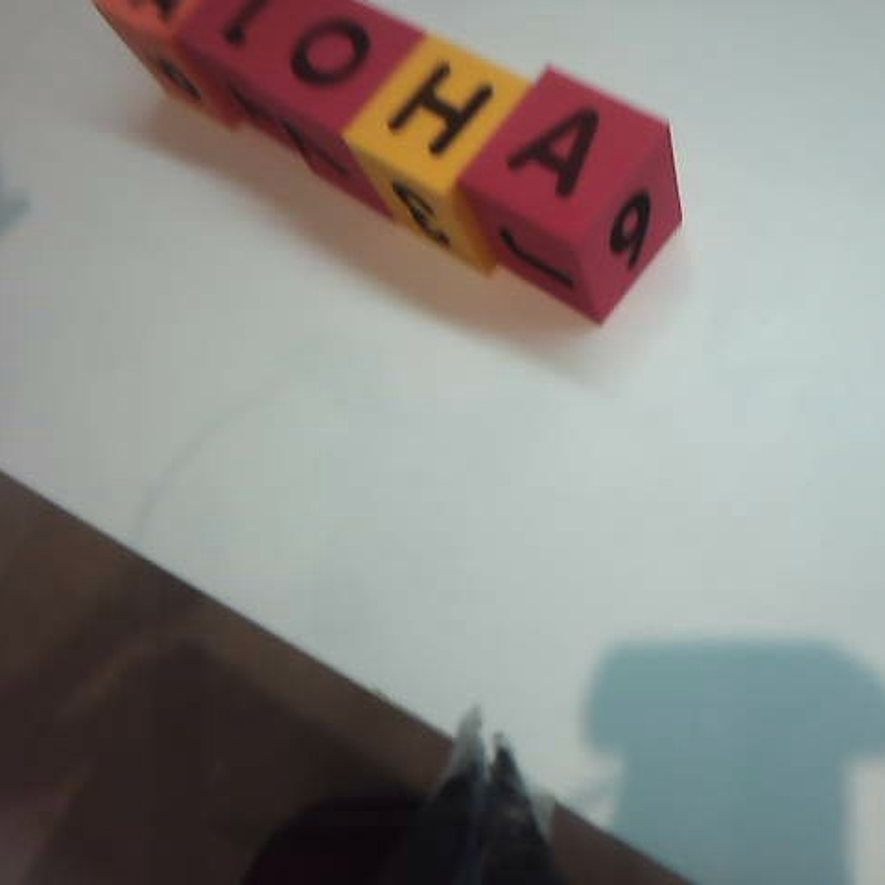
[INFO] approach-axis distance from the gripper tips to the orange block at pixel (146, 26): 30.6 cm
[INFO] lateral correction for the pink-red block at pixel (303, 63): left
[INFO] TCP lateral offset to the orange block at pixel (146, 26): left: 16.4 cm
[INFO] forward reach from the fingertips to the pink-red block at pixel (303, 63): 27.0 cm
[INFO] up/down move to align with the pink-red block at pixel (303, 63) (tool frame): up: 3.8 cm
